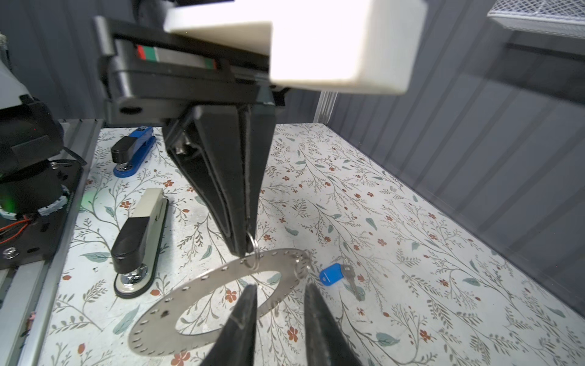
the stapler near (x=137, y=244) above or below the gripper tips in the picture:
above
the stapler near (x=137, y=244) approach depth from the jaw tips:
0.12m
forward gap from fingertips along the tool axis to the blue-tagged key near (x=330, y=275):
0.15m
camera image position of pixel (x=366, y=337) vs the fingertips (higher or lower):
lower
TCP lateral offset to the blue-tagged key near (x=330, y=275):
0.08m to the right
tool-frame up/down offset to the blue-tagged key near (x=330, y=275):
0.18m down
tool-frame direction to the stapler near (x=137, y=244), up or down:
down
